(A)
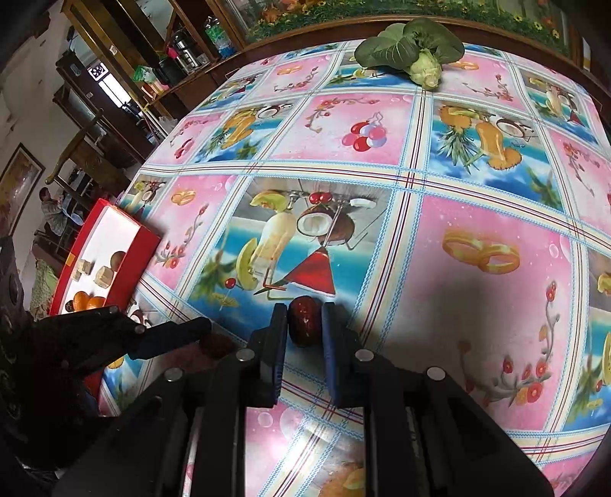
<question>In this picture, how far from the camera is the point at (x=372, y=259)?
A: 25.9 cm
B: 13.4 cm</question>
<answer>B</answer>
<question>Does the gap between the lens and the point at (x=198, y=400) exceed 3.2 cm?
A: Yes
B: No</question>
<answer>A</answer>
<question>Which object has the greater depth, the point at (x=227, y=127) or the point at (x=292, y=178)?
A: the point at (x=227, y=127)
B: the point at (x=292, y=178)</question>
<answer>A</answer>
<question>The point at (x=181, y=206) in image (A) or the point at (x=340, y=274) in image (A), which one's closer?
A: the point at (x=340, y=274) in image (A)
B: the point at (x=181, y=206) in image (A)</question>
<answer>A</answer>
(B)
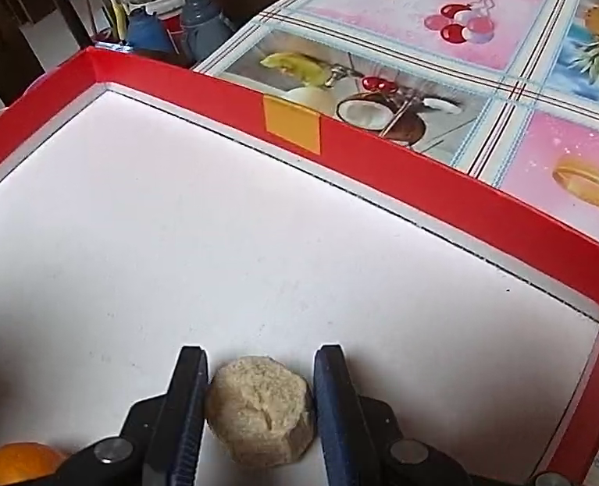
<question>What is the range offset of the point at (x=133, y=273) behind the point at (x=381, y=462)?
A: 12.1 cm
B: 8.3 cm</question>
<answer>B</answer>
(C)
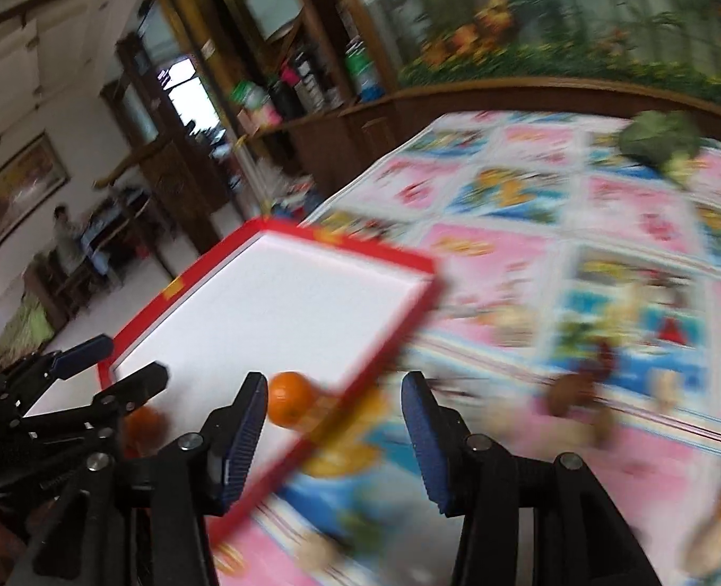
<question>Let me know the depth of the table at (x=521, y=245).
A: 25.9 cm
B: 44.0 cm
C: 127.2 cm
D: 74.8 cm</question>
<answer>A</answer>
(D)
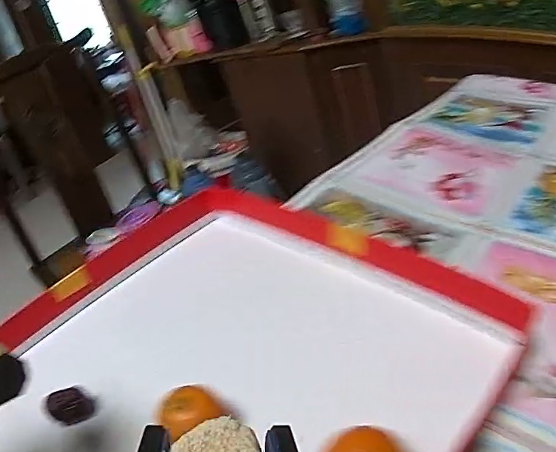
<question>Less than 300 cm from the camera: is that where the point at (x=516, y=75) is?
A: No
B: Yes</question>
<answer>B</answer>
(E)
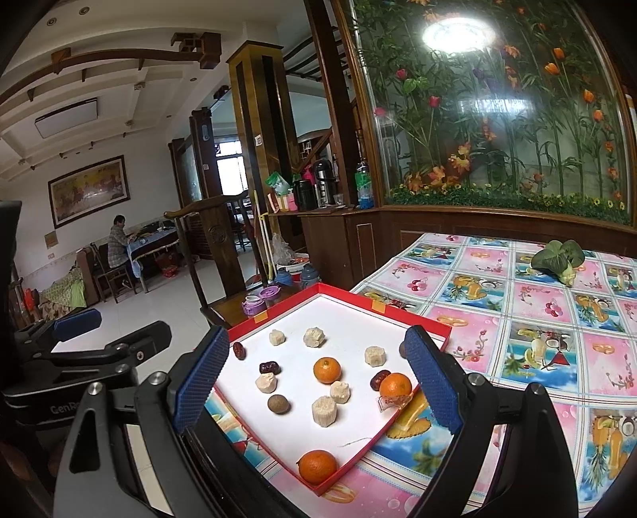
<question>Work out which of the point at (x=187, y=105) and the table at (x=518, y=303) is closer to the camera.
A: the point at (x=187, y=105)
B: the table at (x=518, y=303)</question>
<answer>B</answer>
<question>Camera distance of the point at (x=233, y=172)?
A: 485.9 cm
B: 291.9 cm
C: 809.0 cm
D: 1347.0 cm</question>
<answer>A</answer>
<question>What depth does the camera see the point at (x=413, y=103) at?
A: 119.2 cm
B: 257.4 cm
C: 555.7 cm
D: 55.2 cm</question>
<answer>A</answer>
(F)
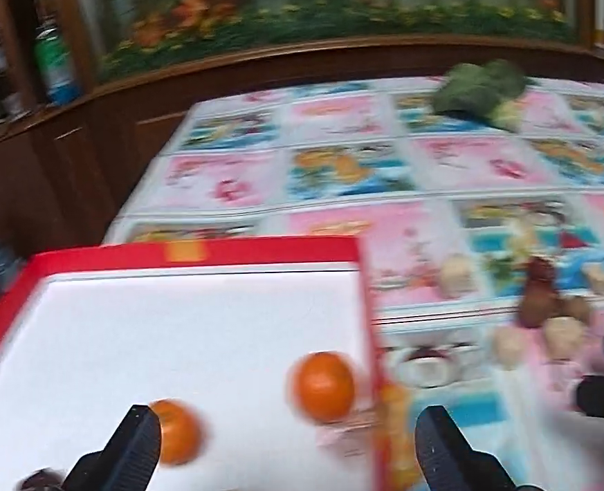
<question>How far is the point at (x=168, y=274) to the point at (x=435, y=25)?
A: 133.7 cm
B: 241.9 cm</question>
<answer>A</answer>
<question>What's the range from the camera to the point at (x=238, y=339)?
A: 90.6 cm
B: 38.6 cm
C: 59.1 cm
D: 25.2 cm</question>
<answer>D</answer>
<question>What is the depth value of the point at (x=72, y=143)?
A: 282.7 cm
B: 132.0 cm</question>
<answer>B</answer>
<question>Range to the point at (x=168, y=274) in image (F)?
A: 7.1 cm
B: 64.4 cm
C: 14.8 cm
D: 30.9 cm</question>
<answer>D</answer>
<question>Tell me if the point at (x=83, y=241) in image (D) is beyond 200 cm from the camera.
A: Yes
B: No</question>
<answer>B</answer>
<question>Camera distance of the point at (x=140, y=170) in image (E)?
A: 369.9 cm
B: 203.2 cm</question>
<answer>A</answer>
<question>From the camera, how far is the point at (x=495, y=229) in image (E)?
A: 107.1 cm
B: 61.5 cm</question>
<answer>A</answer>
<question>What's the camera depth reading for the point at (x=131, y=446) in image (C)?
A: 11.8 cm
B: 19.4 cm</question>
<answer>B</answer>
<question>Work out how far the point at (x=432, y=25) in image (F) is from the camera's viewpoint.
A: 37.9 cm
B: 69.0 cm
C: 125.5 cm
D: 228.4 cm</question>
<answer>C</answer>
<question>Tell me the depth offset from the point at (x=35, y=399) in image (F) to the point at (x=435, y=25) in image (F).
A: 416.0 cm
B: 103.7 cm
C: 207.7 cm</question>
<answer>B</answer>
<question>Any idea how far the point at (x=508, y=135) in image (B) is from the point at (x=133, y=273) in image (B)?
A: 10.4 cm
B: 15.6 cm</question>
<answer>B</answer>
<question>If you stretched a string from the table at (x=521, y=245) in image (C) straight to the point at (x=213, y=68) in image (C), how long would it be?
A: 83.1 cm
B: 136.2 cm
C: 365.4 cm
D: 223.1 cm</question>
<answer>D</answer>
